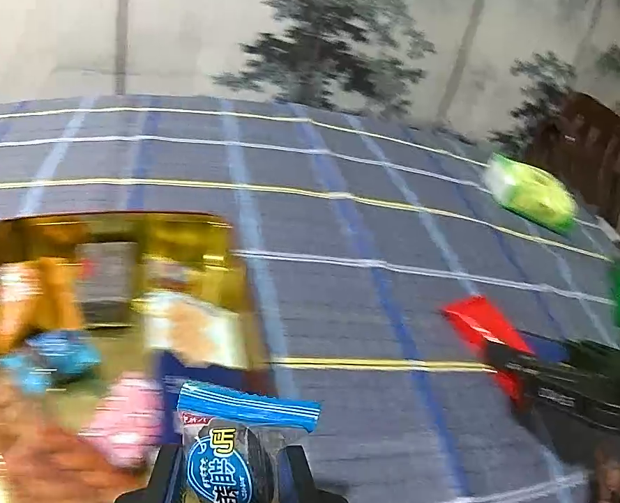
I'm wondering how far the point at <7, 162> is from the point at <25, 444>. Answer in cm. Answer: Roughly 38.2cm.
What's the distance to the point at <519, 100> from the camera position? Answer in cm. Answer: Roughly 137.1cm.
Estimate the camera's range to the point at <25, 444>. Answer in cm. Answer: Roughly 14.6cm.
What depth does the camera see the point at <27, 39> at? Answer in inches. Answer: Roughly 34.0in.
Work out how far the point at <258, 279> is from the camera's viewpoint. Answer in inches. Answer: Roughly 13.0in.
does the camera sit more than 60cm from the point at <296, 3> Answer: Yes.
